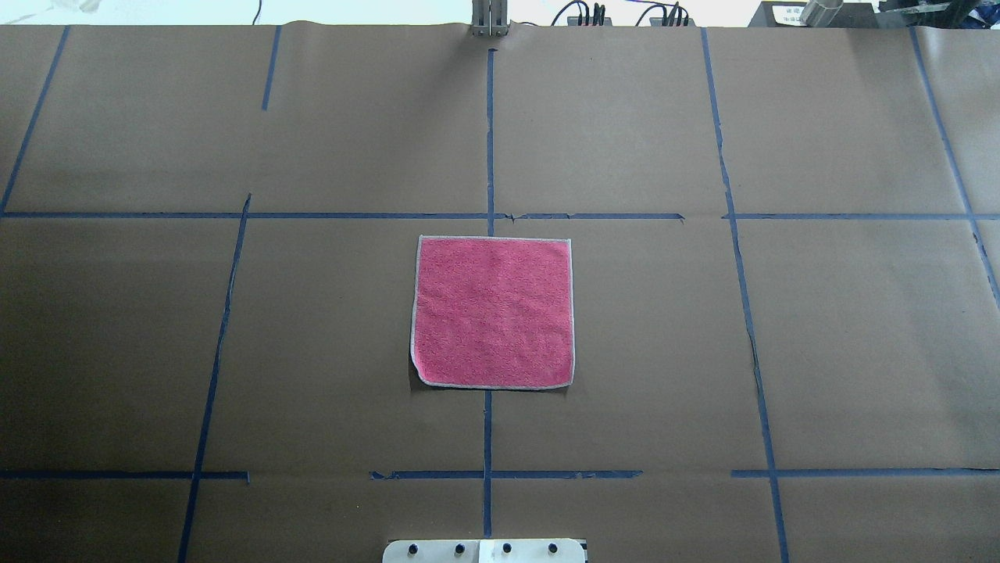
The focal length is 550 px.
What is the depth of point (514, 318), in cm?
83.0
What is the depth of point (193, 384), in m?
0.795
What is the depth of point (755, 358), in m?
0.818
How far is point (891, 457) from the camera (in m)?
0.769
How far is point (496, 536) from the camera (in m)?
0.722
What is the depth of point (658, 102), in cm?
98.0
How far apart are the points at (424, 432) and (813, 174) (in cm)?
77.0
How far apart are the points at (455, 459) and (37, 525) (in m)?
0.555
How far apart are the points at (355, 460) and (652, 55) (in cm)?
86.8
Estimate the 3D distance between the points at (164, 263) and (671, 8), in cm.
106.2
